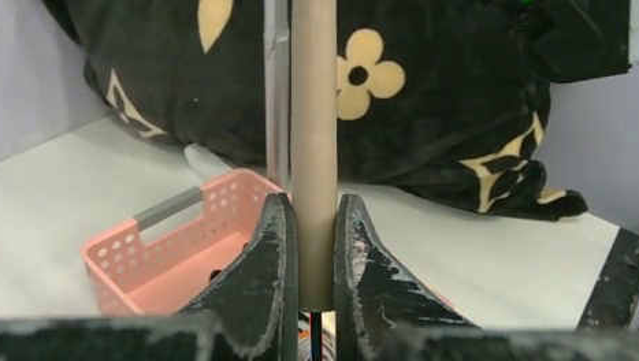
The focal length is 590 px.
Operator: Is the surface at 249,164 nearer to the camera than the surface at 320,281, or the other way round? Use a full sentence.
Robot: Of the surface at 249,164 and the surface at 320,281, the one nearer the lens is the surface at 320,281.
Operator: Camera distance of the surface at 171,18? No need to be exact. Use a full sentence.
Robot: The surface at 171,18 lies at roughly 69cm from the camera.
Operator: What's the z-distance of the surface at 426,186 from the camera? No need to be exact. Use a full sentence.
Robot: The camera sees the surface at 426,186 at a depth of 77cm.
